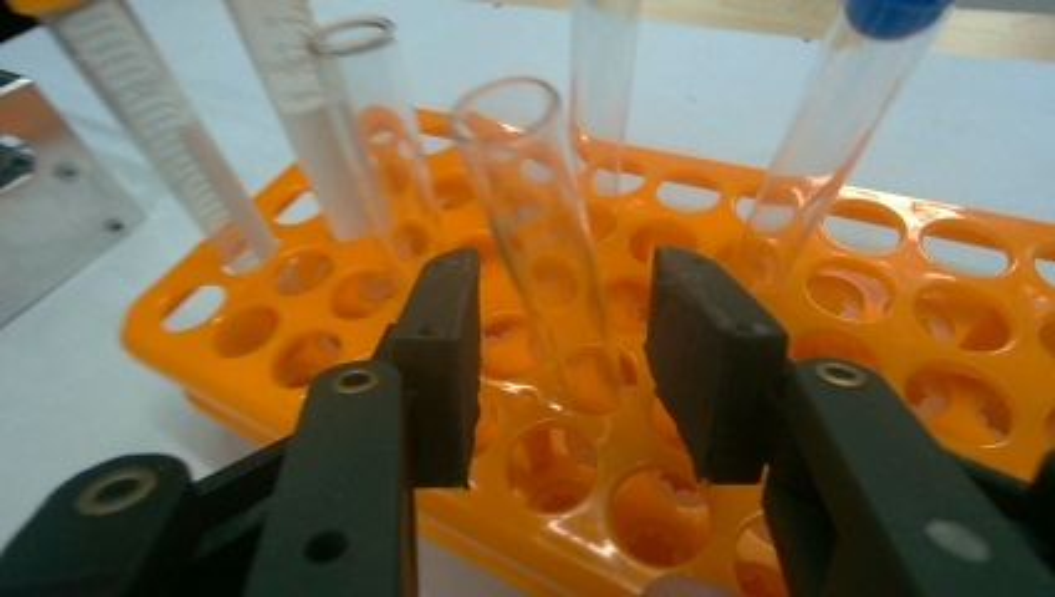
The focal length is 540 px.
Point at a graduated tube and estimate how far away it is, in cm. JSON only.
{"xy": [882, 33], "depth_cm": 7.7}
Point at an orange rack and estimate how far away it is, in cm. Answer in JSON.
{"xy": [916, 297], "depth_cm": 12.3}
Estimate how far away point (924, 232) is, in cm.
13.7
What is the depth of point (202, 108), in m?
0.336
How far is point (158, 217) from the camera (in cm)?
26.6
